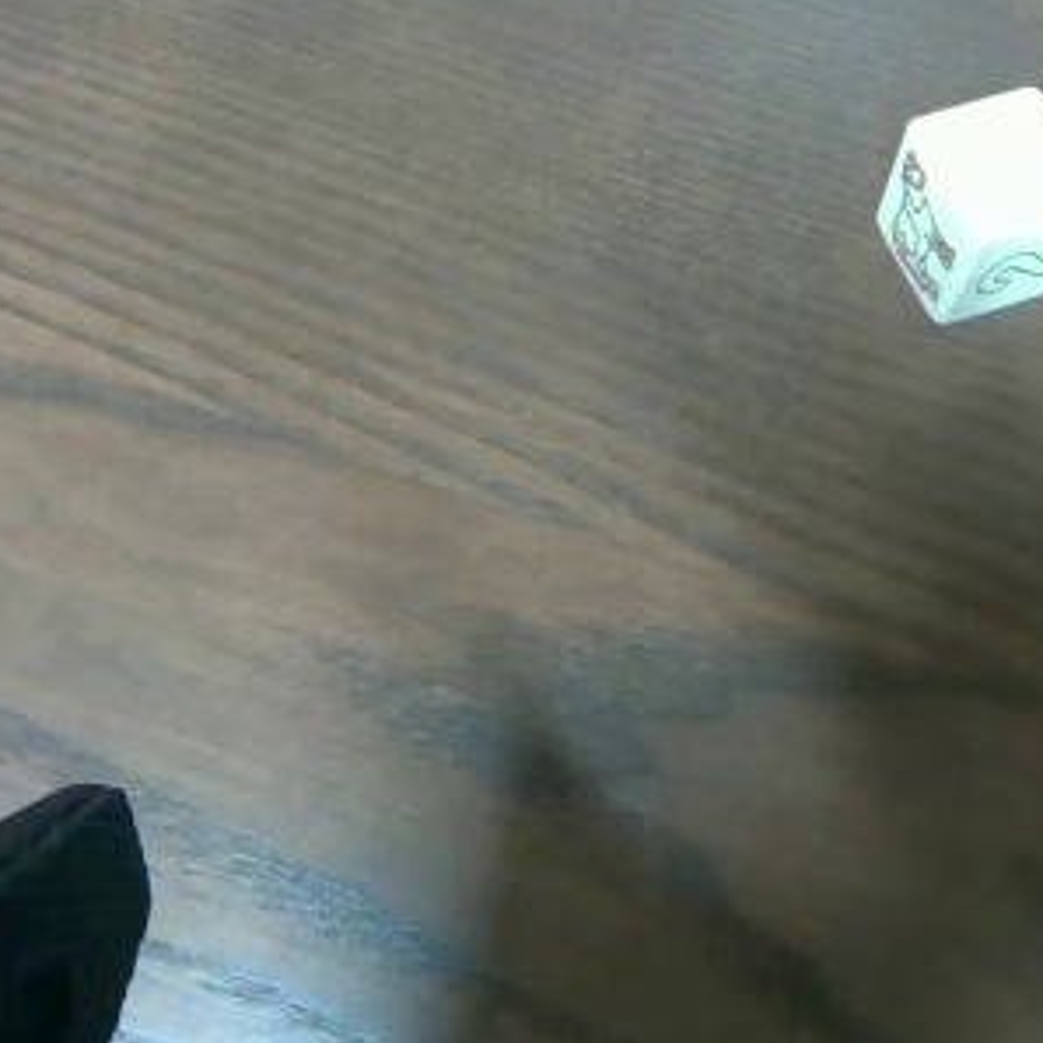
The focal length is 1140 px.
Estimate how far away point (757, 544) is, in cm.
20.7
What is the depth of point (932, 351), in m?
0.228
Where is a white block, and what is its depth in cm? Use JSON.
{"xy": [999, 197], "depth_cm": 20.8}
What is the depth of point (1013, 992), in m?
0.177
